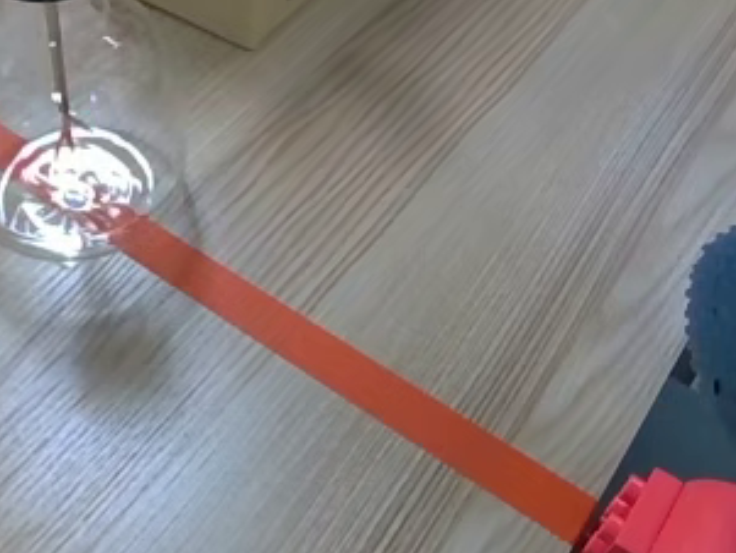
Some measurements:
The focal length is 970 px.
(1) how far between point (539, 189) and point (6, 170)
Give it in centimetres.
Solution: 22.5
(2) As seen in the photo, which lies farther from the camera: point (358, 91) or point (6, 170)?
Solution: point (358, 91)
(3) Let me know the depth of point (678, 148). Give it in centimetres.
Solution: 45.6
